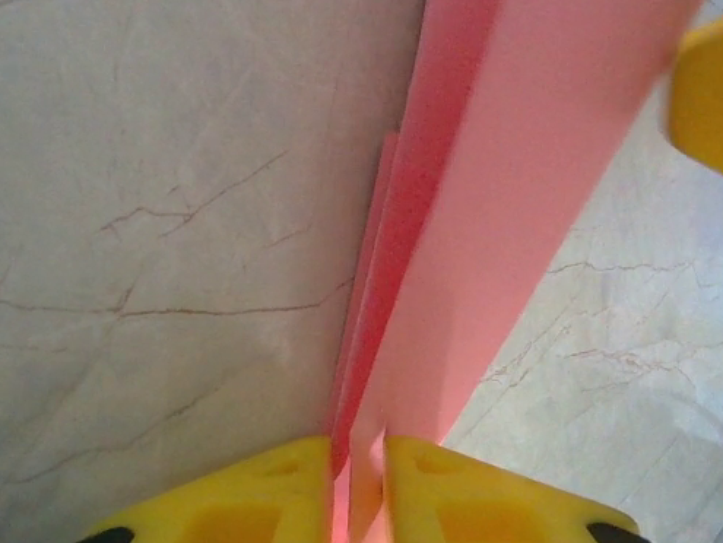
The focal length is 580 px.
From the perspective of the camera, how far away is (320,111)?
0.271 ft

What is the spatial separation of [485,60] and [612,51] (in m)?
0.03

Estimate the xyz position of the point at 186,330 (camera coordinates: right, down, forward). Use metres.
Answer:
(-0.023, 0.008, 0.075)

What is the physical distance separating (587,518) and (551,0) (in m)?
0.08

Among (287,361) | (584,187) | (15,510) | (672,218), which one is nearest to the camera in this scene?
(15,510)

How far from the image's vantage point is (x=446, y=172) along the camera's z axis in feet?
0.31

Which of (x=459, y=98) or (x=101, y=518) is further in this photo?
(x=459, y=98)

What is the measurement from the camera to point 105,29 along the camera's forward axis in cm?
6.1

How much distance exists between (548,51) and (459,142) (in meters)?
0.03

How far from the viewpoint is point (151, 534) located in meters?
0.06

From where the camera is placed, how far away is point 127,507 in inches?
2.90

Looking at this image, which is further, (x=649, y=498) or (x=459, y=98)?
(x=649, y=498)

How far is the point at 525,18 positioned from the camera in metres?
0.10

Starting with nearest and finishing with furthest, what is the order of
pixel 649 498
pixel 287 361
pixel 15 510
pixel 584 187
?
pixel 15 510 < pixel 287 361 < pixel 584 187 < pixel 649 498

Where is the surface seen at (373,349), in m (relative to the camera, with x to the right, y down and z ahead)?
(0.002, 0.013, 0.094)

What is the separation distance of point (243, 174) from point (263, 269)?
1.4cm

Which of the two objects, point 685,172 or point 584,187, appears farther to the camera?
point 685,172

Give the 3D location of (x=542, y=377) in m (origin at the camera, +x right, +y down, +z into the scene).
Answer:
(0.044, 0.026, 0.141)

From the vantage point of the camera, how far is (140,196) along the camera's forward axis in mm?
67

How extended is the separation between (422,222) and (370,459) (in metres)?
0.04

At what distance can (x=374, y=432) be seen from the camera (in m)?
0.10

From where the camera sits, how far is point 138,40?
0.06 meters

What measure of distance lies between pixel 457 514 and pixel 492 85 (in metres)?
0.07
